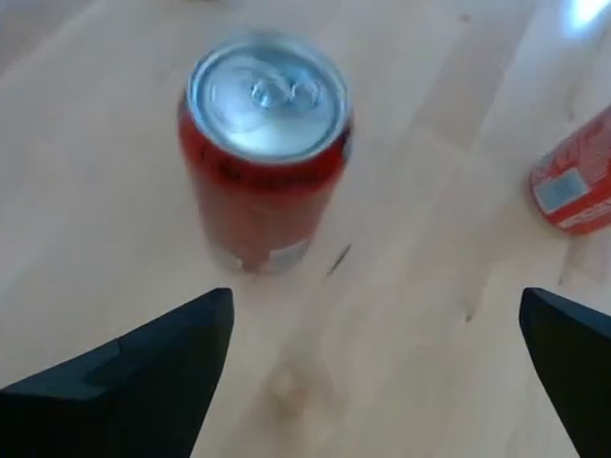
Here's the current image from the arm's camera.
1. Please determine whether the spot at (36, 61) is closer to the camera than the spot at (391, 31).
yes
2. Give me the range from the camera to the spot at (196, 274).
roughly 23.7 centimetres
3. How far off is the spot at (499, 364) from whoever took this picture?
roughly 24.1 centimetres
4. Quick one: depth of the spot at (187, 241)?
roughly 24.2 centimetres
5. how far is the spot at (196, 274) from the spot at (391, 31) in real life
roughly 23.8 centimetres
